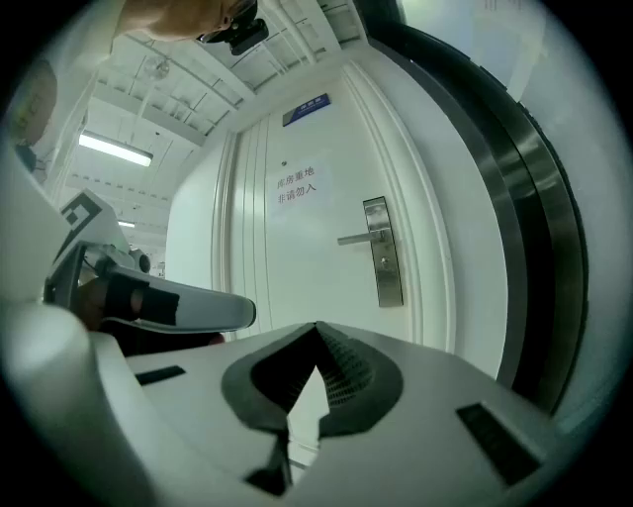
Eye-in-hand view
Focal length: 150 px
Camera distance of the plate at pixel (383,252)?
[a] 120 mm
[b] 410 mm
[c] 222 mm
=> b
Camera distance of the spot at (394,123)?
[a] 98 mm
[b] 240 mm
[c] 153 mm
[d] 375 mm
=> d
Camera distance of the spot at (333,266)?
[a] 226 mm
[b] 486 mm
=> b
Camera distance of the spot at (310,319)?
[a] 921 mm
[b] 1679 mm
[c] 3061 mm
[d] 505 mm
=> d
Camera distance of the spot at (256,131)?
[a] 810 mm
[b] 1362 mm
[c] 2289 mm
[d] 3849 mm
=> a
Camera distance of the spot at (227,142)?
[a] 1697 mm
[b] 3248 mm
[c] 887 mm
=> c
